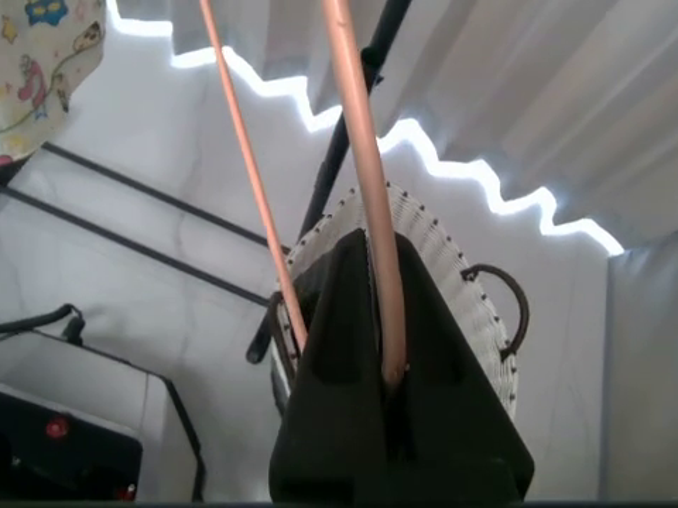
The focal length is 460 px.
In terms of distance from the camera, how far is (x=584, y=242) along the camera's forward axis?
1383 mm

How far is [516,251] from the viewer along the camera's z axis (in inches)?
52.06

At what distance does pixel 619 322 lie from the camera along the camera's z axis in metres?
1.296

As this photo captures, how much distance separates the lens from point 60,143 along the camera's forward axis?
1125 millimetres

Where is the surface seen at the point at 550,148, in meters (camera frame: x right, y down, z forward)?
(0.530, -0.264, 1.144)

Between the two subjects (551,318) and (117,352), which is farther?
(551,318)

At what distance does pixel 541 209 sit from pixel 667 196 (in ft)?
1.032

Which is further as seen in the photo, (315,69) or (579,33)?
(315,69)

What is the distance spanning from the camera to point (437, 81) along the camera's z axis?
1109mm

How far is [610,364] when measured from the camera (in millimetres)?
1267

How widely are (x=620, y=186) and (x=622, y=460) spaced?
26.93 inches

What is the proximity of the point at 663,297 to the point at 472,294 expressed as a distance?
78.7 cm

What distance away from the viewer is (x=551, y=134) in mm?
1108

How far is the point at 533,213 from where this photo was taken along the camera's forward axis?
1370 millimetres

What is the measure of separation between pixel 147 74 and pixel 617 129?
1187 millimetres

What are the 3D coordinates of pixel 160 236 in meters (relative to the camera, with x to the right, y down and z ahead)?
(-0.441, -0.044, 1.120)

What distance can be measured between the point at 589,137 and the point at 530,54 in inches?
10.55

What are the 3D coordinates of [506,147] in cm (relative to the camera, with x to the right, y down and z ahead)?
(44.2, -28.1, 120.4)

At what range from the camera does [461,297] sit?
2.546 ft

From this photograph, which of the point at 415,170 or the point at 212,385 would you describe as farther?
the point at 415,170

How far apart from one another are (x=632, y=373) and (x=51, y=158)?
1587 millimetres
